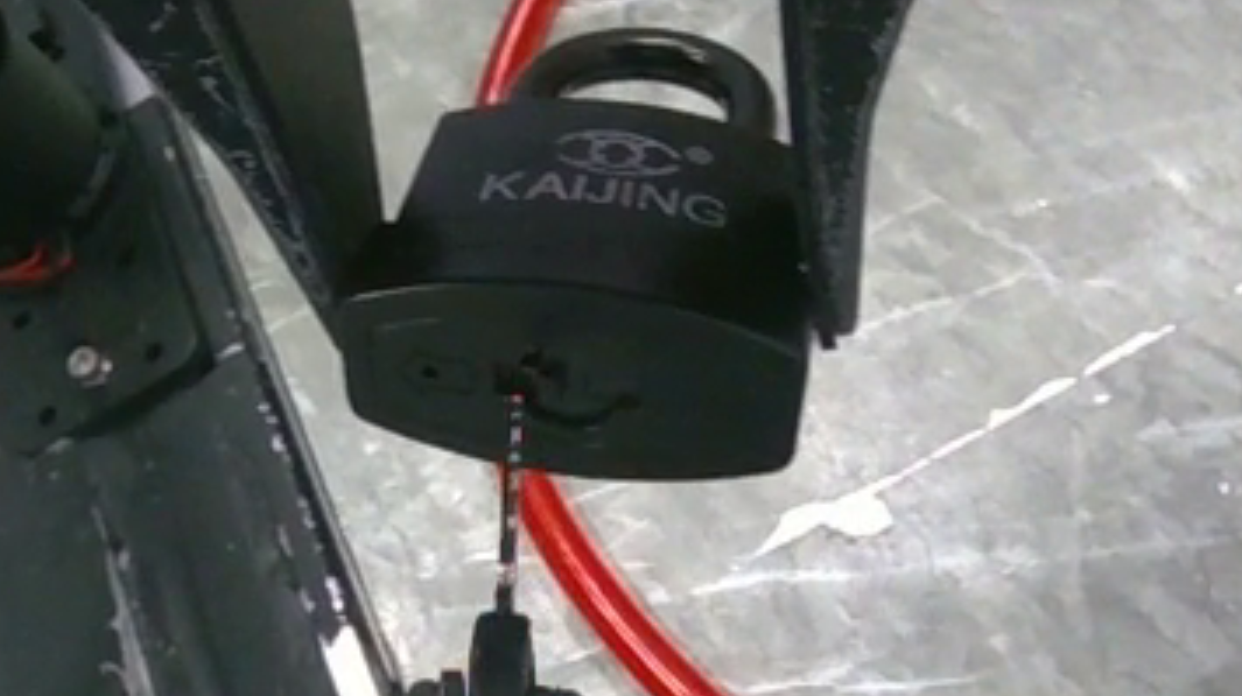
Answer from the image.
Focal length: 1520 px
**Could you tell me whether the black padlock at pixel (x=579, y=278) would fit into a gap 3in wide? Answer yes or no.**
Yes

